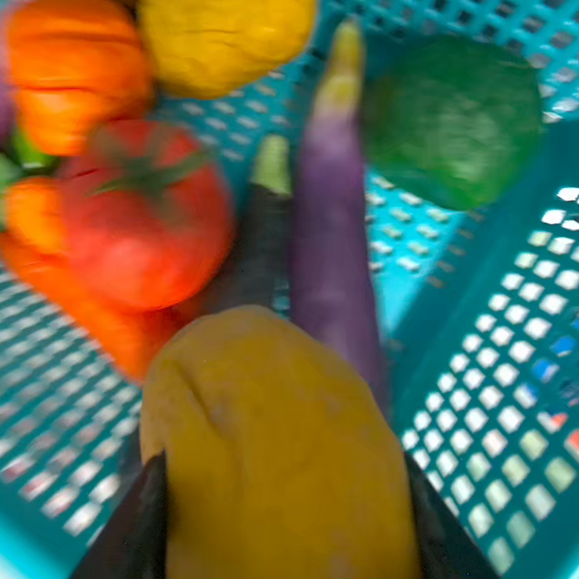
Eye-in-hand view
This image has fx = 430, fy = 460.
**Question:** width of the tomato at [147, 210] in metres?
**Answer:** 0.066 metres

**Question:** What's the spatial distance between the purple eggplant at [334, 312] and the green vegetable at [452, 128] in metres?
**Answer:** 0.082 metres

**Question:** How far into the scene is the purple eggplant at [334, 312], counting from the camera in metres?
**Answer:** 0.183 metres

